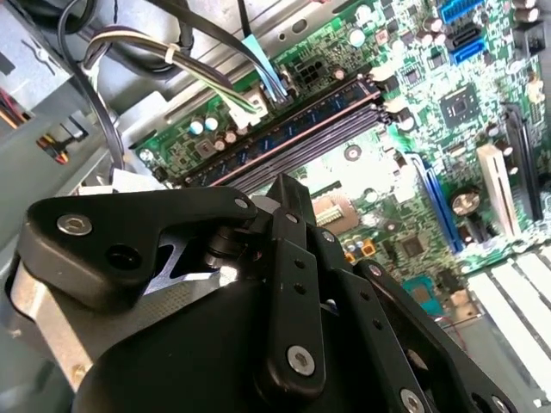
lens-to-point 352,54 distance ... 196 mm
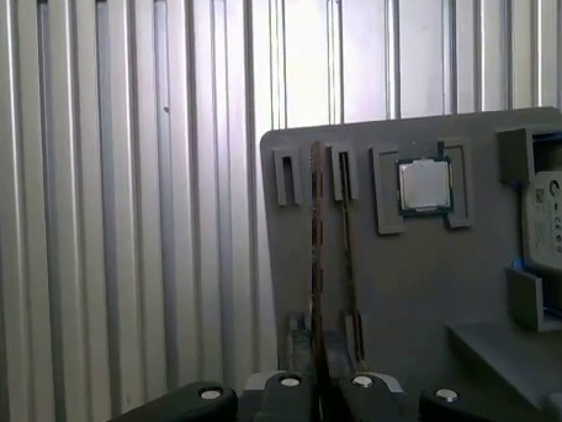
lens-to-point 348,323 distance ... 317 mm
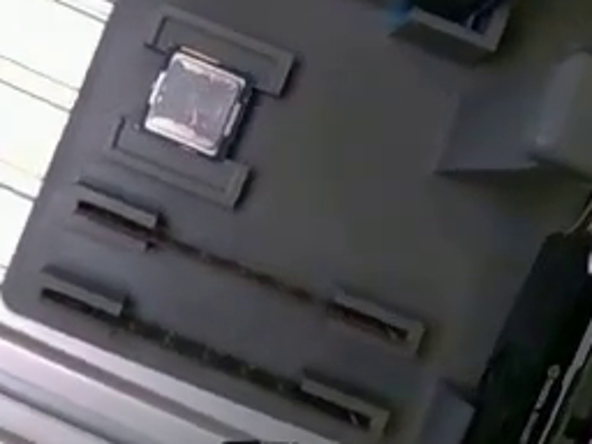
lens-to-point 186,28 distance ... 355 mm
